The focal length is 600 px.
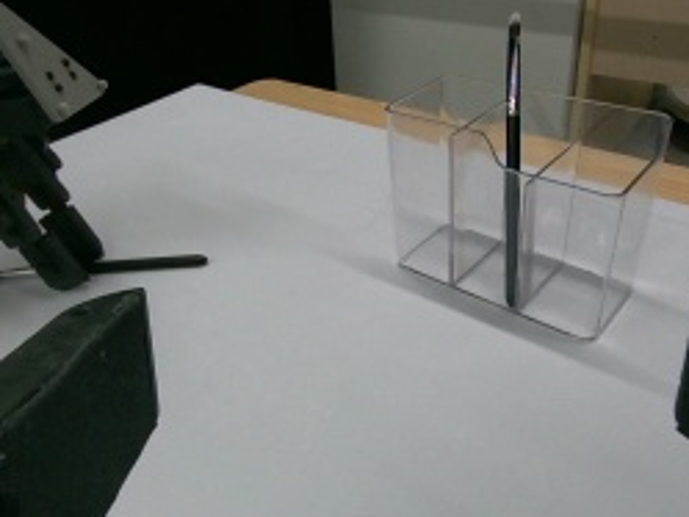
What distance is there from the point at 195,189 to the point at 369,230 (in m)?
0.162

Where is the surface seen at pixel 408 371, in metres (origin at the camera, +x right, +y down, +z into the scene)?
(0.032, 0.057, 0.298)

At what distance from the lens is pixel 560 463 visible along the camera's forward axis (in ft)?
0.803

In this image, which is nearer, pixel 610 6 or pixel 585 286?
pixel 585 286

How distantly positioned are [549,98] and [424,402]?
171mm

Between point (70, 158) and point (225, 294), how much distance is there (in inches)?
11.42

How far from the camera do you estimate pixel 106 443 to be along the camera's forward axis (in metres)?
0.078

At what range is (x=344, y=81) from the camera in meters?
1.920

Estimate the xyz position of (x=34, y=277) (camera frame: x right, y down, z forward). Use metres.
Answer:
(-0.206, 0.013, 0.404)

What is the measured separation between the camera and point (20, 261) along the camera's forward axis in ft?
1.389

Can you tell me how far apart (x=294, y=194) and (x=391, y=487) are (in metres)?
0.268

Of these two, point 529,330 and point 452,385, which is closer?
point 452,385

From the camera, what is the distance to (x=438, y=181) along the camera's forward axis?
1.034 feet

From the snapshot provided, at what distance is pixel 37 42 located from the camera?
1.088ft

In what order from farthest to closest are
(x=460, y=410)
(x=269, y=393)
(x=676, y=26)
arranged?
(x=676, y=26) → (x=269, y=393) → (x=460, y=410)

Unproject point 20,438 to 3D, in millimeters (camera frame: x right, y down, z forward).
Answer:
(-33, 19, 62)

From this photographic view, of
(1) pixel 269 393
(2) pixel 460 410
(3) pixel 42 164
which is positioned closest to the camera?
(2) pixel 460 410

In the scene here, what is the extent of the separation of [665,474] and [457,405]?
0.292 ft

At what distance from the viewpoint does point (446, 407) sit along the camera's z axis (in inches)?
10.88

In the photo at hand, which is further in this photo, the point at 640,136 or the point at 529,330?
the point at 529,330

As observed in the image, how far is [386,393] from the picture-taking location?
0.941 feet

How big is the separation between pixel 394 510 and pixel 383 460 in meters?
0.024

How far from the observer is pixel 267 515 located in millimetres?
240
